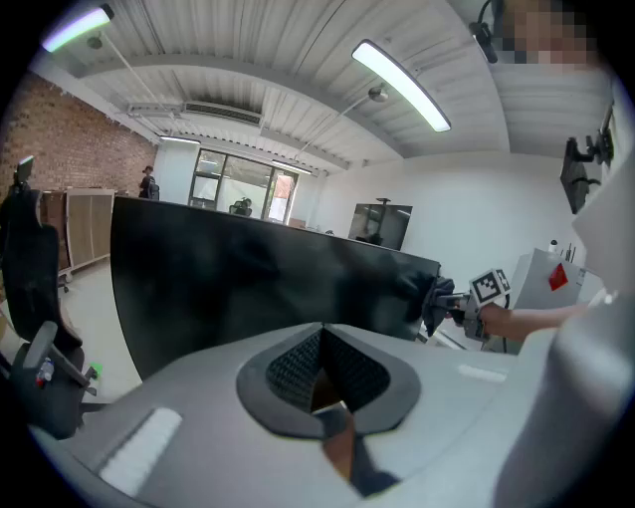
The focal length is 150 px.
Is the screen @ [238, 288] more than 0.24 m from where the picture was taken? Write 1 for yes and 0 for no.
0

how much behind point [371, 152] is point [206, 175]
1.09 m

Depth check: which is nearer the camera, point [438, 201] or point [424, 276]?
point [424, 276]

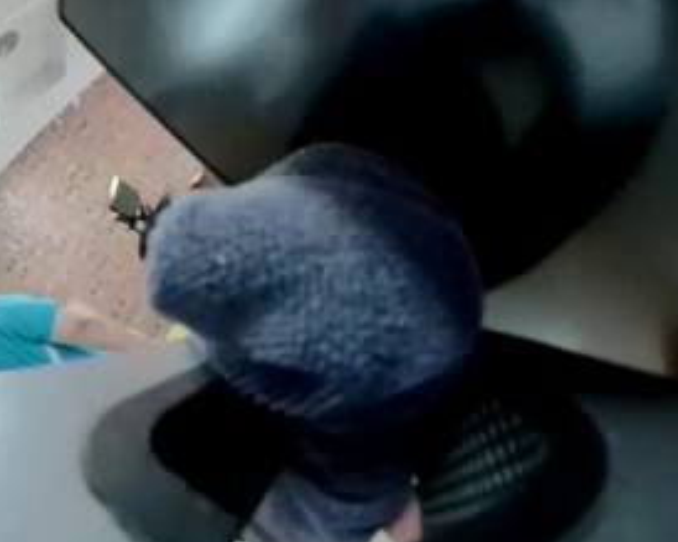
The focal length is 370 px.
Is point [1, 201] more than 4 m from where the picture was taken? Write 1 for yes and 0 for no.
0

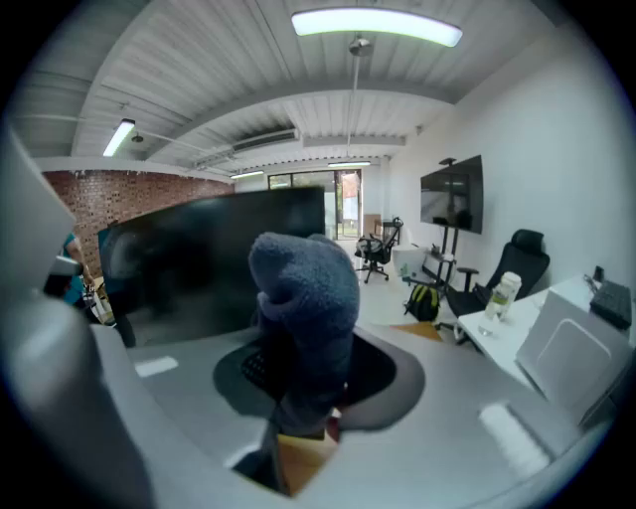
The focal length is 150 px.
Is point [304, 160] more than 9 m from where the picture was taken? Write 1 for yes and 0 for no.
0

